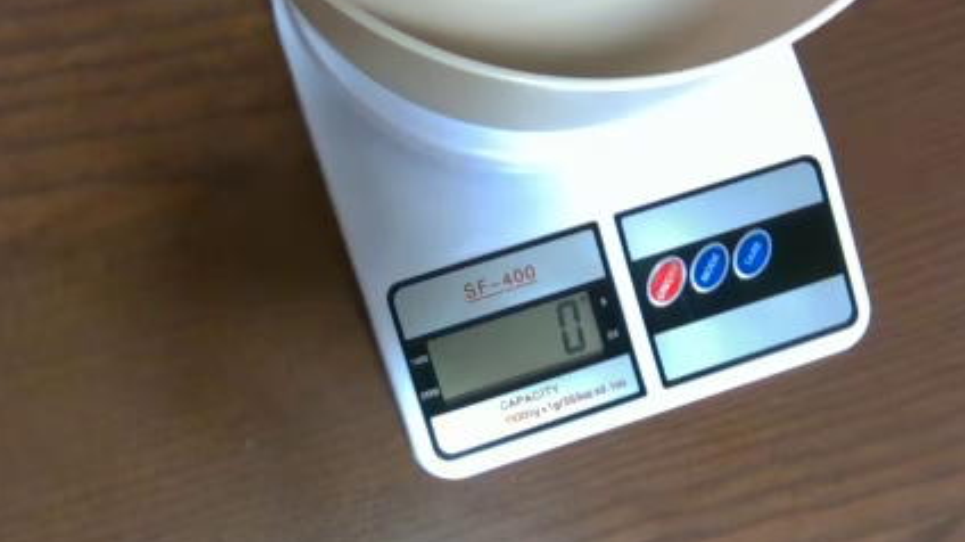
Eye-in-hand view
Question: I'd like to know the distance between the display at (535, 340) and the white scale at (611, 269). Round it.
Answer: ~3 cm

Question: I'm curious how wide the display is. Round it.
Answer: ~2 cm

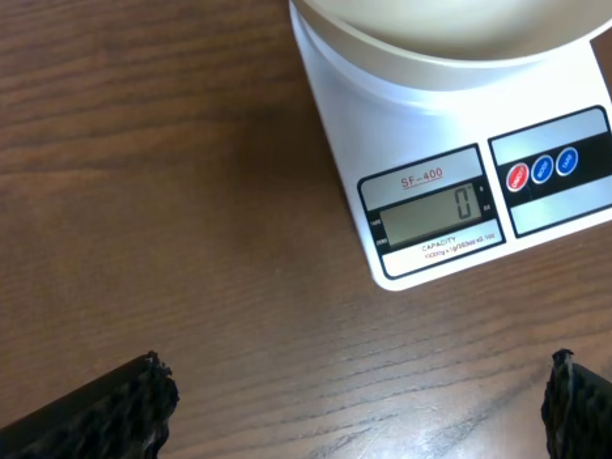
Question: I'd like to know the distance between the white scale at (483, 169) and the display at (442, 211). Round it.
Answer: ~3 cm

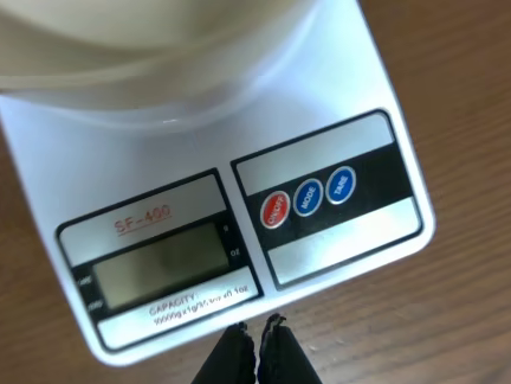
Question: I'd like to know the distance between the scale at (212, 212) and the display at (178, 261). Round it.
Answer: ~2 cm

